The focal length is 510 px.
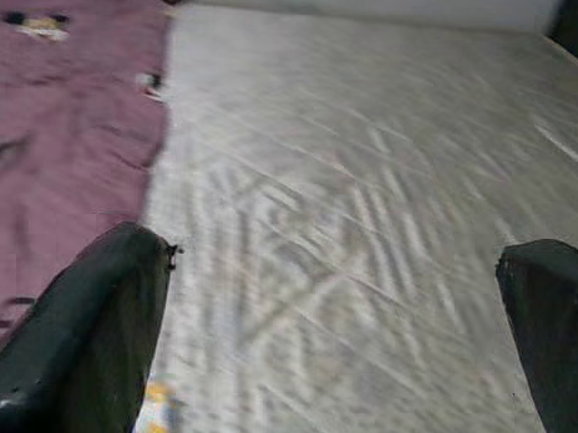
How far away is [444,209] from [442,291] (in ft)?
0.576

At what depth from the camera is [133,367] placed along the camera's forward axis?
3.23 inches

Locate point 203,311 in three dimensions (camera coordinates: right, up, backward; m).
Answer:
(-0.093, -0.105, -0.556)

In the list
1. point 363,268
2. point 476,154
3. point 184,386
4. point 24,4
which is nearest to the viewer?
point 184,386

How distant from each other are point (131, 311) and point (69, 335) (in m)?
0.017

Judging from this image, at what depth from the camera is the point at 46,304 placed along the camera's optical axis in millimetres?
68

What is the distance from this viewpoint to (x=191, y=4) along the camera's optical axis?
4.295 ft

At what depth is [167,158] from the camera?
30.42 inches

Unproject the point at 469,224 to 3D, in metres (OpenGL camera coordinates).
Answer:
(0.264, -0.012, -0.739)

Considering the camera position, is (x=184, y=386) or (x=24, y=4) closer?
(x=184, y=386)

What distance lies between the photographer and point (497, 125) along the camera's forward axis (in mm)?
1001

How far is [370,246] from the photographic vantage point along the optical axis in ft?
2.205

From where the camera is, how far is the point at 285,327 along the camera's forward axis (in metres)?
0.552

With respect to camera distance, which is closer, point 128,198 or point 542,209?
point 128,198

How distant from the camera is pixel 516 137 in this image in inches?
38.35

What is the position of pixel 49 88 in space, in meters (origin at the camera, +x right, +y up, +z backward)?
(-0.397, 0.211, -0.849)

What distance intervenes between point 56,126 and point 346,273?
48.8 cm

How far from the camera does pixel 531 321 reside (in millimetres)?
91

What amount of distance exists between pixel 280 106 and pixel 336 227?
0.340 metres

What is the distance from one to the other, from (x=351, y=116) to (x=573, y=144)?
0.443m

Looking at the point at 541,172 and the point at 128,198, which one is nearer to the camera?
the point at 128,198

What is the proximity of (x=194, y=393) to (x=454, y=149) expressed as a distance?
25.26 inches

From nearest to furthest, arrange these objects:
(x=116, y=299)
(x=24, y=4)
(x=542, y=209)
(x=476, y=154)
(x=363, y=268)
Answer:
(x=116, y=299) → (x=363, y=268) → (x=542, y=209) → (x=476, y=154) → (x=24, y=4)
